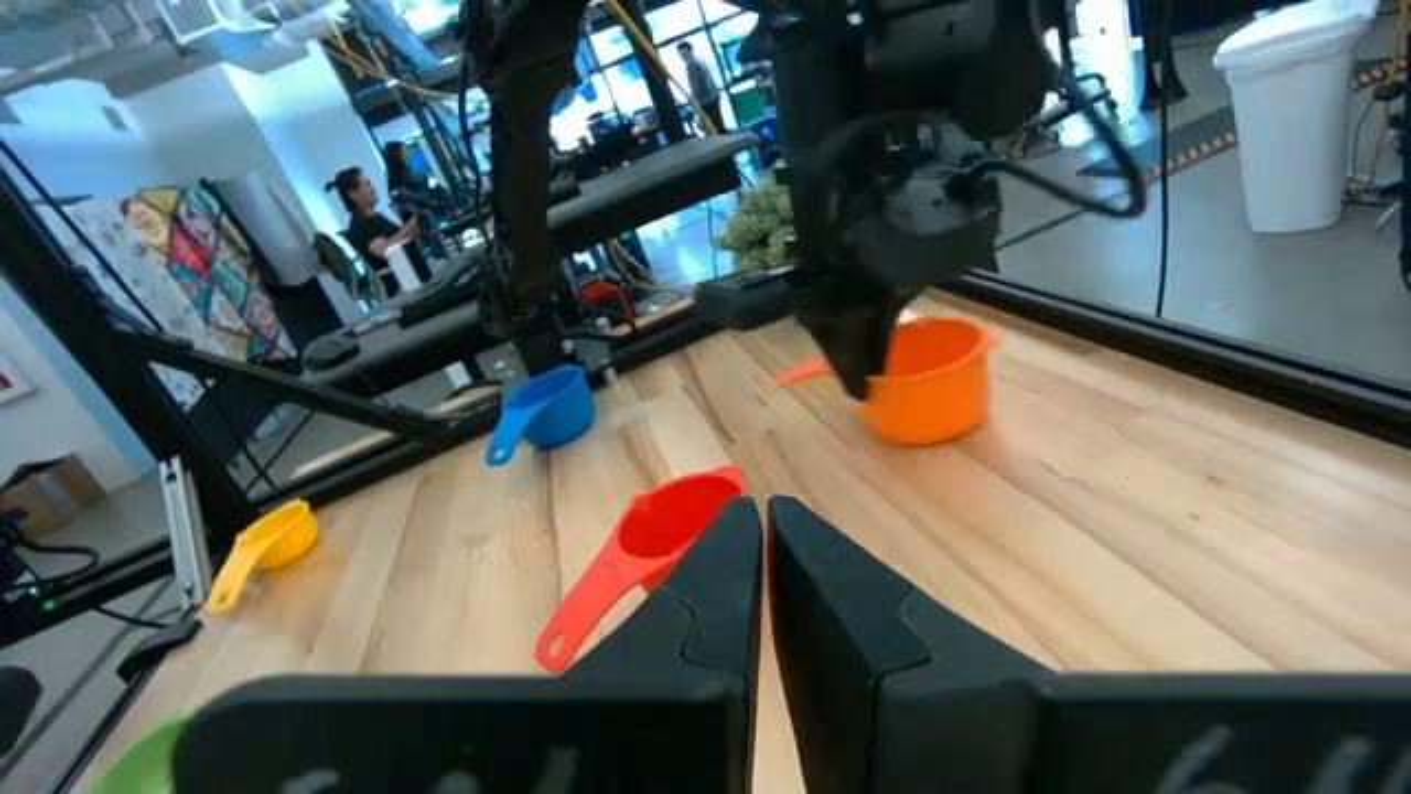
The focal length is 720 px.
Determine whether the orange cup at (929, 393) is wider than 3 centimeters. Return a boolean. -> True
Does the blue measuring cup at (545, 409) surpass 6.4 centimeters in width? Return a boolean. -> True
The yellow measuring cup at (281, 537) to the blue measuring cup at (545, 409), how far? -> Roughly 26.5 centimeters
